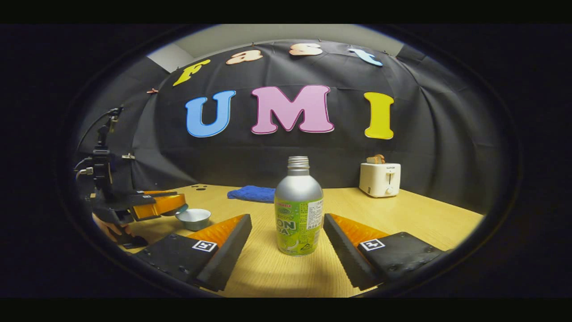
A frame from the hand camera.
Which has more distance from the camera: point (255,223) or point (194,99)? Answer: point (194,99)
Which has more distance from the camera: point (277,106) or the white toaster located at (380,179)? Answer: point (277,106)
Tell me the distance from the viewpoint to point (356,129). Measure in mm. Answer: 607 millimeters
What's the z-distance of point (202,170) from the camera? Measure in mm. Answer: 667 millimeters
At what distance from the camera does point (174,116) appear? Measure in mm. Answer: 560 millimeters
